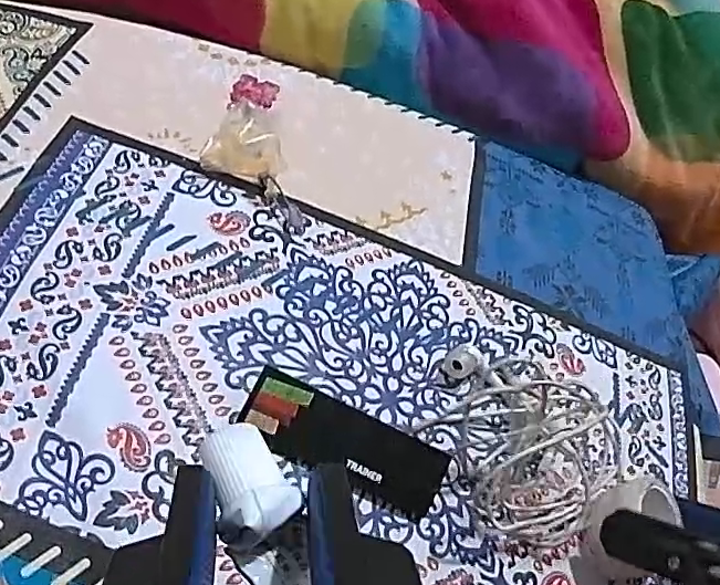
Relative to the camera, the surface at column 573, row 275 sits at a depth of 0.341 m.
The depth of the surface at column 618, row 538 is 0.226 m.
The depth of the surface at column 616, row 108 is 0.424 m.
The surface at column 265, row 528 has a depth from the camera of 0.116 m.
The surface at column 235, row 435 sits 0.133 m from the camera.
